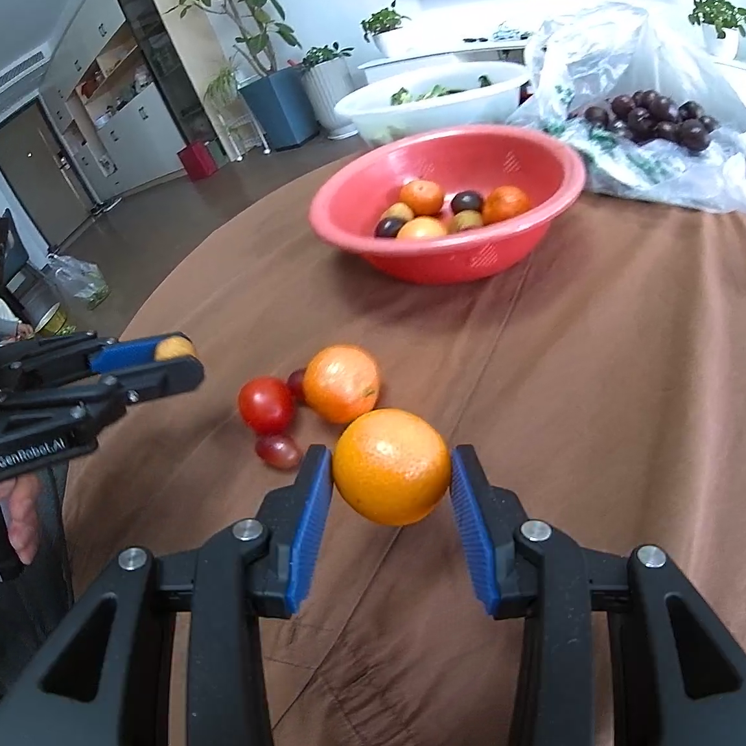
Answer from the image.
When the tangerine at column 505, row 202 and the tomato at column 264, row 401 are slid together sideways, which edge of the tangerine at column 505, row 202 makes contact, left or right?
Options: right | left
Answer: left
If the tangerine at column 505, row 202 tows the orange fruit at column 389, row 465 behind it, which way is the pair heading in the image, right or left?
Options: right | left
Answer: right
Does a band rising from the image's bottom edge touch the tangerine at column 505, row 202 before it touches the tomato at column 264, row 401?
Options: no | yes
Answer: no
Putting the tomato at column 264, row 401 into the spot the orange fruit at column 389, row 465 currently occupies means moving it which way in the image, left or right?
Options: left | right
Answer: right
